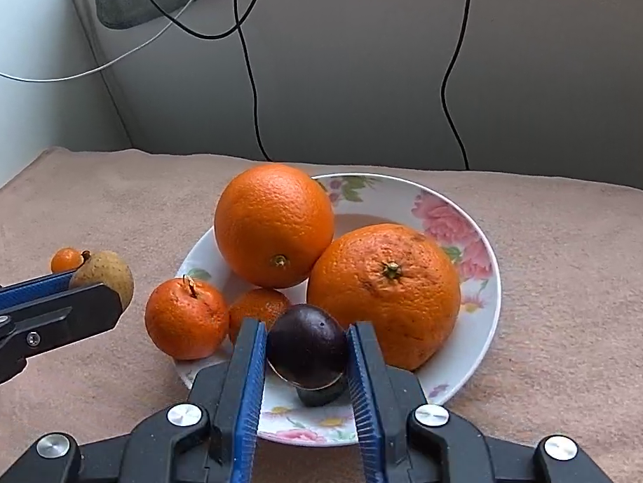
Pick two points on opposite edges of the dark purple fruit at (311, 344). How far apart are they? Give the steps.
Real size ≈ 2.2 cm
Edge pixels: (288, 382), (329, 315)
Size in pixels = √((329 - 288)² + (382 - 315)²) = 79 px
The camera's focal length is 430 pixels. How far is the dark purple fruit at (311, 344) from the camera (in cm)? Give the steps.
Depth = focal length · real size / size in pixels = 430 · 2.2 / 79 = 12.0 cm
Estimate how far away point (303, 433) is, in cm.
16.5
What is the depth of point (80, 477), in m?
0.062
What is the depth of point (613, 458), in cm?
14.0
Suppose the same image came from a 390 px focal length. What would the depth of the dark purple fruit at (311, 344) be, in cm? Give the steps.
Depth = focal length · real size / size in pixels = 390 · 2.2 / 79 = 10.9 cm
